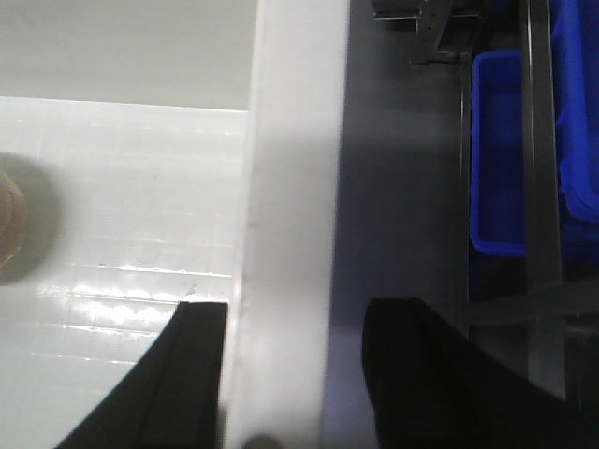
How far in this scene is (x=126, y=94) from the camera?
1.028ft

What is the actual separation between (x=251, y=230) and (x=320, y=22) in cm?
5.6

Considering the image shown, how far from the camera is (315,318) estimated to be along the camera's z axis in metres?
0.101

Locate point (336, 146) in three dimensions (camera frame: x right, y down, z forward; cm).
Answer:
(0.9, -1.5, 10.7)

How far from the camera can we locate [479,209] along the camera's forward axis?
0.906 meters

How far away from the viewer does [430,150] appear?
123.5 cm

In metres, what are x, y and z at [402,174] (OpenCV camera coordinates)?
(0.276, -0.093, 1.231)

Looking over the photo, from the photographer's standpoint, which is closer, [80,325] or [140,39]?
[140,39]

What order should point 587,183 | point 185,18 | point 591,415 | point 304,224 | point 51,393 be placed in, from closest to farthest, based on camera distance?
1. point 591,415
2. point 304,224
3. point 185,18
4. point 51,393
5. point 587,183

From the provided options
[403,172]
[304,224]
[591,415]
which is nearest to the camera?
[591,415]

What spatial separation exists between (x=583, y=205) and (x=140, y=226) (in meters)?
0.408

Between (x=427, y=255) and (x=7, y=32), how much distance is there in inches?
41.49

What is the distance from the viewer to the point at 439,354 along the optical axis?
8.8 centimetres

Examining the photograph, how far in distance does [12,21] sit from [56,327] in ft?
0.603

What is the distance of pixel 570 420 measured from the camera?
0.065 m

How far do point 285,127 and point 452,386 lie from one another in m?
0.065

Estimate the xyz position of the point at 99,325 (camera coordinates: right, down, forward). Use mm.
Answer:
(-128, 75, 300)

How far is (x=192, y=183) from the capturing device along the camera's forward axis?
1.017 feet

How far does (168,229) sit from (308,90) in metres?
0.216

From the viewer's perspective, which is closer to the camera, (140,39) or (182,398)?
(182,398)

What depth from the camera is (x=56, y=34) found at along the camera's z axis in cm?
24.4

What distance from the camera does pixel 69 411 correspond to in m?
0.291

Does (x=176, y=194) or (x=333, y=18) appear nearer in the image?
(x=333, y=18)
